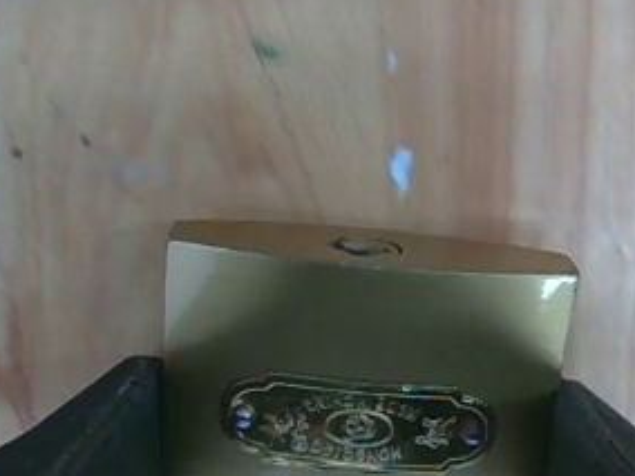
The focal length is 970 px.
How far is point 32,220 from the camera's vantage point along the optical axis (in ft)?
0.485

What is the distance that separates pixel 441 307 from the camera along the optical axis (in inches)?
5.10

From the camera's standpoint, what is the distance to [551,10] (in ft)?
0.447

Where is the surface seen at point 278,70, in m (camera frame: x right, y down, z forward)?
(-0.005, -0.024, 0.140)

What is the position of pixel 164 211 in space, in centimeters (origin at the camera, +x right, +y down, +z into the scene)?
(-2.3, -0.4, 14.6)

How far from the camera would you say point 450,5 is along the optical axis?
13.7 centimetres

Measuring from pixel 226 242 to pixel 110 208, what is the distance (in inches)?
0.87

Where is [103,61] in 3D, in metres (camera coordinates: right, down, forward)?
(-0.031, -0.025, 0.141)

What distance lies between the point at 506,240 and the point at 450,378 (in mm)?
25

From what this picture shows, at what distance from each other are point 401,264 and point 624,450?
0.130ft

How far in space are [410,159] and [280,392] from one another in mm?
39

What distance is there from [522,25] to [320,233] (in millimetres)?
41

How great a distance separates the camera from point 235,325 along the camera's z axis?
0.436 ft

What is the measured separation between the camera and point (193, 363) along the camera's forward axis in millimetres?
135

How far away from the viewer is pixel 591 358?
0.150 meters

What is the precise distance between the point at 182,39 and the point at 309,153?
0.024 metres

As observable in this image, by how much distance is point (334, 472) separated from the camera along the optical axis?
135 millimetres

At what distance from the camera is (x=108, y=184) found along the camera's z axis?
0.479 ft
